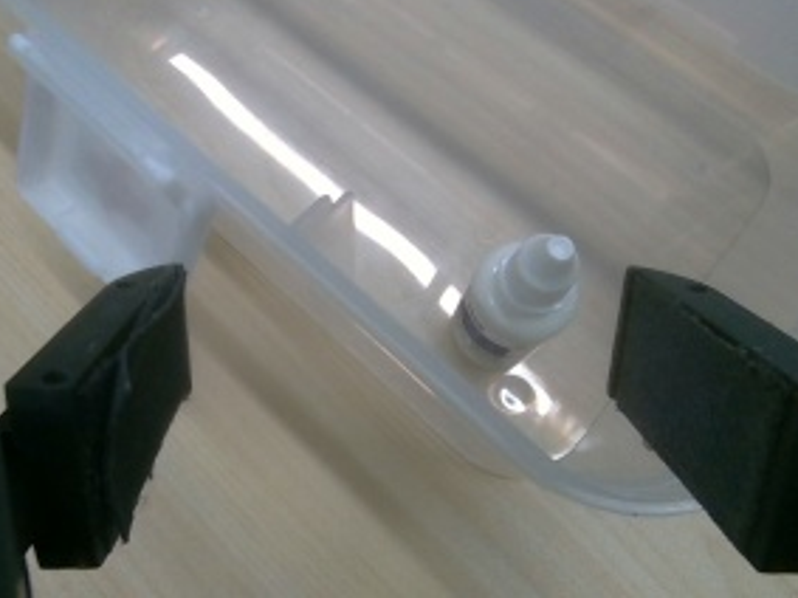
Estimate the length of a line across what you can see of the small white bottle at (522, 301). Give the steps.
Real span ≈ 2.8 cm
Endpoints: (482, 261), (554, 333)
Span in pixels = √((554 − 482)² + (333 − 261)²) = 102 px
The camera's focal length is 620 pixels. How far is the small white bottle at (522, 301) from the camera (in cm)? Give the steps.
Distance = focal length × real span ÷ span in pixels = 620 × 2.8 ÷ 102 = 17.0 cm
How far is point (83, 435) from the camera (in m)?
0.066
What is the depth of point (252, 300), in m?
0.232
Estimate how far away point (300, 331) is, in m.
0.228
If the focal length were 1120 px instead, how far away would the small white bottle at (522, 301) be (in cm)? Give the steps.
Distance = focal length × real span ÷ span in pixels = 1120 × 2.8 ÷ 102 = 30.7 cm
